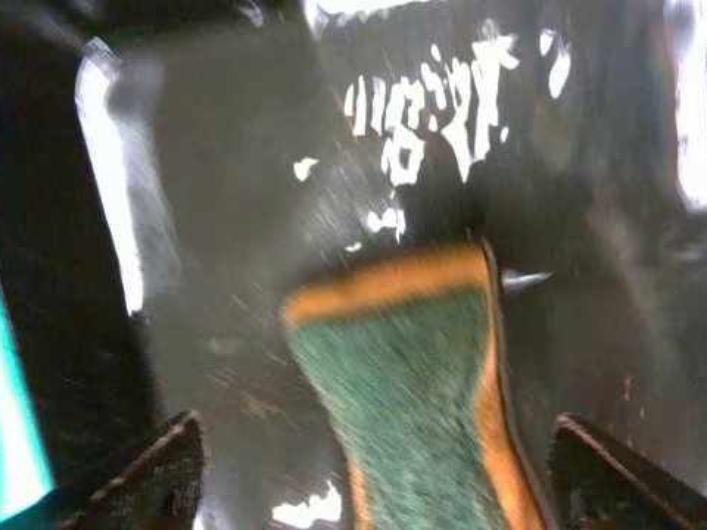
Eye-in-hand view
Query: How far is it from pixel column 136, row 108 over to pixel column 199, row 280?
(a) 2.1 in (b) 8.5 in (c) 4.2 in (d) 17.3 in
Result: a
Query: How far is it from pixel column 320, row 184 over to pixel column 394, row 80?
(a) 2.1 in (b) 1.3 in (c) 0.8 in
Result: b
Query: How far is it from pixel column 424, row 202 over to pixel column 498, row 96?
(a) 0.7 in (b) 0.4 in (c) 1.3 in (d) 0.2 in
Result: c
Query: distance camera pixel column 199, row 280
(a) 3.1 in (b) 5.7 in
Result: b
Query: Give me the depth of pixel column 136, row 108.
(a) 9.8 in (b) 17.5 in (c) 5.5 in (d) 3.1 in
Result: c
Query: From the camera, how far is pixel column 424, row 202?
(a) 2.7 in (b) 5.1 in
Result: b
